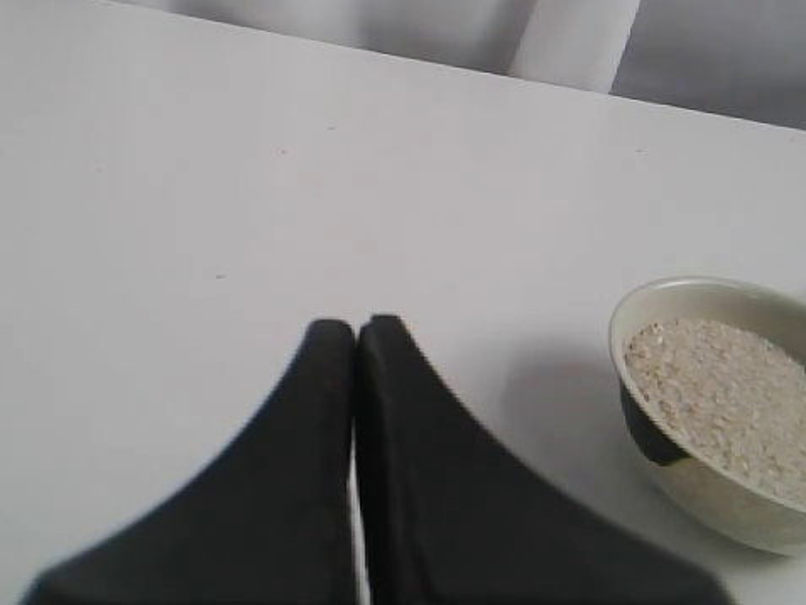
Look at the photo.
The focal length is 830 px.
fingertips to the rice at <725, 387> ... 27.8 cm
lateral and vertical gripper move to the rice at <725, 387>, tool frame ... 15.4 cm right, 12.6 cm down
